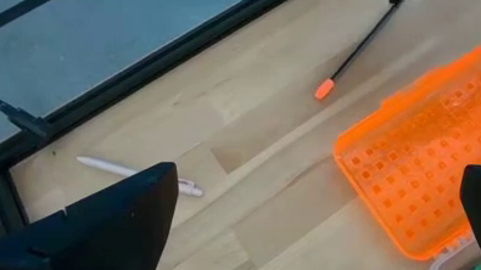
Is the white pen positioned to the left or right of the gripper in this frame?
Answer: Left
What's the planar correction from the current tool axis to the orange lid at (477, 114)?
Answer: Right 19.4 centimetres, then down 8.1 centimetres
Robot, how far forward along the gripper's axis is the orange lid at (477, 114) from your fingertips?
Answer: About 29.3 centimetres
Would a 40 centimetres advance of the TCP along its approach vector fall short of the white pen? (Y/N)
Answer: N
